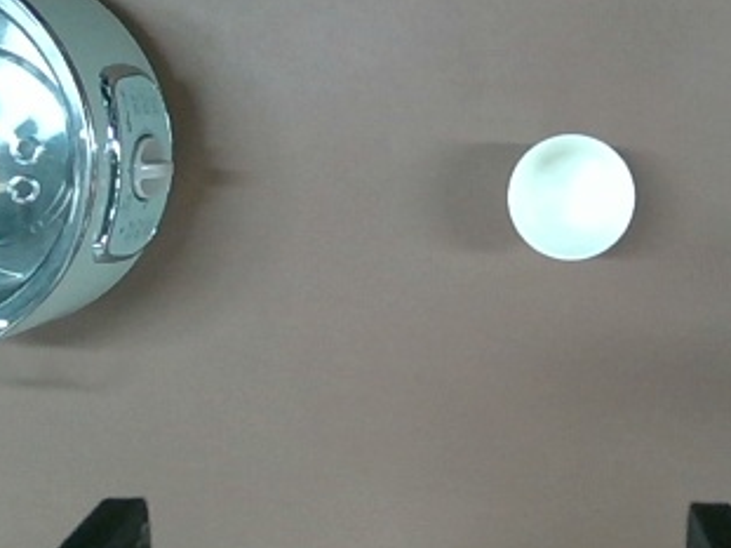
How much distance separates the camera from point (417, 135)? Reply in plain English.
It's about 63.5 centimeters away.
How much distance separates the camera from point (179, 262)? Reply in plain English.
It's about 67.6 centimeters away.
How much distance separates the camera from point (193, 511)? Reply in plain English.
It's about 70.9 centimeters away.
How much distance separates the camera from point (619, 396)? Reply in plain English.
It's about 64.6 centimeters away.
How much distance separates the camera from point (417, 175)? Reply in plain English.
It's about 64.0 centimeters away.
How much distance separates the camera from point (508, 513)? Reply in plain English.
It's about 67.4 centimeters away.
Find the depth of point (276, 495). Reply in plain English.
I'd say 69.7 centimeters.
